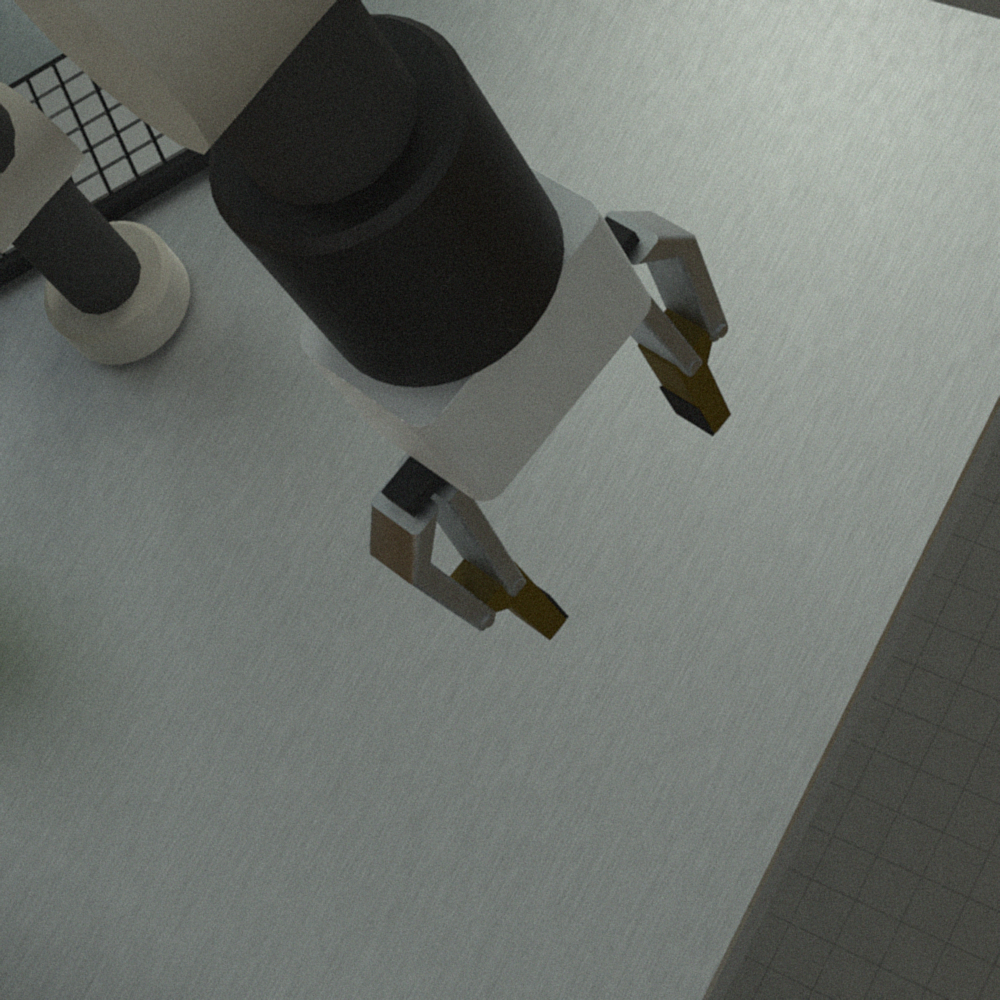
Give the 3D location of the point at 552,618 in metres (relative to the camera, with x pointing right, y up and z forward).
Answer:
(0.018, -0.040, 0.720)

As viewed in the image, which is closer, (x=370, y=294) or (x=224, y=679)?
(x=370, y=294)

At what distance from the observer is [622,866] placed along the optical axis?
1.065m

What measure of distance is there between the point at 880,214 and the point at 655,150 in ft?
0.453

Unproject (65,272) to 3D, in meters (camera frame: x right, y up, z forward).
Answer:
(-0.243, 0.127, 1.203)

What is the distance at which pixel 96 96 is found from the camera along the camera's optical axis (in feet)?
4.383

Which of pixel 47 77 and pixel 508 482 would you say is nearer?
pixel 508 482

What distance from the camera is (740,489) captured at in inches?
44.32

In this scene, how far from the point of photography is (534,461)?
1.167m

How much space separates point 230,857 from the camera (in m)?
1.128

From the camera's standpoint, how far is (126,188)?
130.5 centimetres

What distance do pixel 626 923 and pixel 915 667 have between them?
3.330 feet

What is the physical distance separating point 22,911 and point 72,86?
20.31 inches

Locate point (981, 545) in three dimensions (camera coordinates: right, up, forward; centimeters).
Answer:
(45.6, -4.3, 204.1)

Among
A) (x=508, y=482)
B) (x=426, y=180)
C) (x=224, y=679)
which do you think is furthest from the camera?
(x=224, y=679)

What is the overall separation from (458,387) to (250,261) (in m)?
0.709

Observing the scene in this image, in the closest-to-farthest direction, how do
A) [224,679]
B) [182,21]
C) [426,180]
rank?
[182,21] < [426,180] < [224,679]

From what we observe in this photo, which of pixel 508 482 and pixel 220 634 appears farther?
pixel 220 634

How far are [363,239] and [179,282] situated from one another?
0.753 metres

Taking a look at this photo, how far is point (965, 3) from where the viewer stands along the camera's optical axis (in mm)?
1664

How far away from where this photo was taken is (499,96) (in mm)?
1268

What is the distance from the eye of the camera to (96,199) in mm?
1305

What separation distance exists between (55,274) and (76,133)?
0.523 ft
